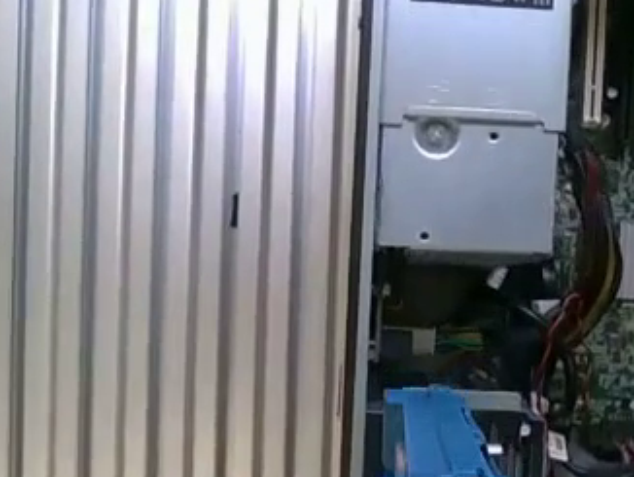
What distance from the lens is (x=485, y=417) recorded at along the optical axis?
0.29 metres

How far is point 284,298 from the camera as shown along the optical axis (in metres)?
0.46

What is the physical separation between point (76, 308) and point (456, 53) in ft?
0.95

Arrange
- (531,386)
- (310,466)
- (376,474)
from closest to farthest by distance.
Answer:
(376,474) → (531,386) → (310,466)

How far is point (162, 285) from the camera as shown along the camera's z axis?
0.47 meters

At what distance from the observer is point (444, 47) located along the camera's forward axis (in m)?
0.28

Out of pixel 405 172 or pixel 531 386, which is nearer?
pixel 405 172

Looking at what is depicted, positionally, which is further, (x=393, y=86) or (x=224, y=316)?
(x=224, y=316)

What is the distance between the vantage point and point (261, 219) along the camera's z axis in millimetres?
467

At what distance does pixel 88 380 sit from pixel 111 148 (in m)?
0.14

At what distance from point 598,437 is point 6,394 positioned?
349 millimetres

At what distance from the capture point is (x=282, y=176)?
1.538ft

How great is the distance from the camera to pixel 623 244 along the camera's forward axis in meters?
0.41

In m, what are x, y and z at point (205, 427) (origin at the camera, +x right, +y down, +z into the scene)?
(-0.066, 0.113, 0.457)

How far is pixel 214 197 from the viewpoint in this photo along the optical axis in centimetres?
47.0

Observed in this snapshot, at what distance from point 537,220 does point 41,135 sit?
1.058 ft

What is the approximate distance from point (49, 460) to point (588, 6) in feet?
1.33

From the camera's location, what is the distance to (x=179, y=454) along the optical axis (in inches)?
17.94

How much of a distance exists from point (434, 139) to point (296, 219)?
0.19m

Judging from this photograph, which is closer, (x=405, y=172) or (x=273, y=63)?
(x=405, y=172)

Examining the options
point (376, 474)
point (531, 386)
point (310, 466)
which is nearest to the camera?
point (376, 474)

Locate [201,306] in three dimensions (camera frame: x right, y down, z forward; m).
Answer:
(-0.068, 0.041, 0.465)

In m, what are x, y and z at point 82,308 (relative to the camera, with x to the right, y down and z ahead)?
(-0.140, 0.043, 0.474)
